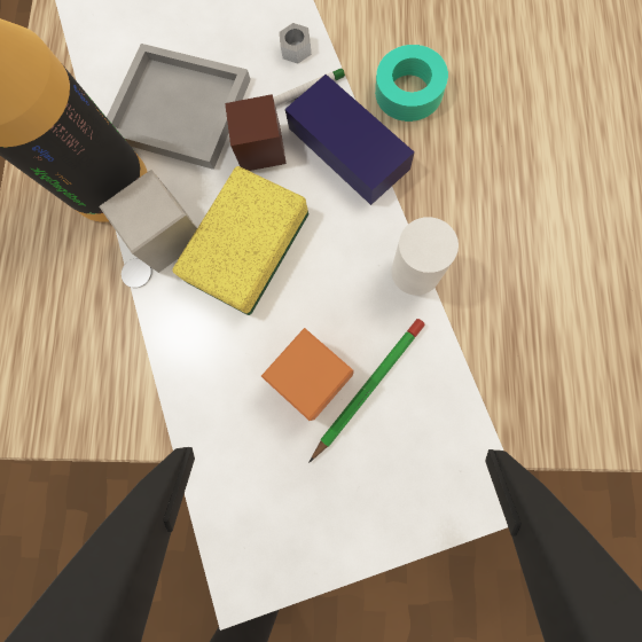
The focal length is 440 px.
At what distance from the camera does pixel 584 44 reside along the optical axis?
1.230ft

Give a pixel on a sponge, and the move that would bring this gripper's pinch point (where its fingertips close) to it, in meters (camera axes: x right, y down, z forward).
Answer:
(242,240), offset (-0.064, -0.101, 0.193)

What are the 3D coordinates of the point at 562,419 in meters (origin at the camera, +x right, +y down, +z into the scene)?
(0.173, 0.070, 0.316)

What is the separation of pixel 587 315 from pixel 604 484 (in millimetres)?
897

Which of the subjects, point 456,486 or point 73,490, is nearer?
point 456,486

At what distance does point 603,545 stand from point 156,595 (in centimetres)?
102.2

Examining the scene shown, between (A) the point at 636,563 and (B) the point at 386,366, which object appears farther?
(A) the point at 636,563

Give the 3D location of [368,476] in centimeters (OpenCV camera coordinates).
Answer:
(3.4, 11.1, 31.5)

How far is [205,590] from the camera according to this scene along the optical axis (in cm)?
101.9

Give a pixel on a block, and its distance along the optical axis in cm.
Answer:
(150, 221), 31.5 cm

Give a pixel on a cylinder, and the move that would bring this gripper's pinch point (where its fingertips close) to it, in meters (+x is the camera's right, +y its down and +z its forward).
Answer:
(423,255), offset (0.061, -0.083, 0.150)

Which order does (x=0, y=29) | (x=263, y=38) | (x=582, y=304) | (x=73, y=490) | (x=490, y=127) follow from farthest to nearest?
(x=73, y=490), (x=263, y=38), (x=490, y=127), (x=582, y=304), (x=0, y=29)

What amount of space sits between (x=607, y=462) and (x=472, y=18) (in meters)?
0.378

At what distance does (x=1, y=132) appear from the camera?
0.826ft

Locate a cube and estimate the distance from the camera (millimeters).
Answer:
(307,374), 289 millimeters

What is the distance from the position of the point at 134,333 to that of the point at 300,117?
215 mm

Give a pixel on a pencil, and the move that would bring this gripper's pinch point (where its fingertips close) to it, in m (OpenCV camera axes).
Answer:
(368, 388), offset (0.029, 0.008, 0.184)

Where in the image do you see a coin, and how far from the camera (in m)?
[135,273], 0.356 m

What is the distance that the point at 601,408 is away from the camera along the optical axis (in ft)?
1.035

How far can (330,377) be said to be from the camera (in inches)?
11.30

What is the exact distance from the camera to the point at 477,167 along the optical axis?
0.359 metres

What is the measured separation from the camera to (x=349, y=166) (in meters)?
0.337

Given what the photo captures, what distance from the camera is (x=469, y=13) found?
1.275 feet
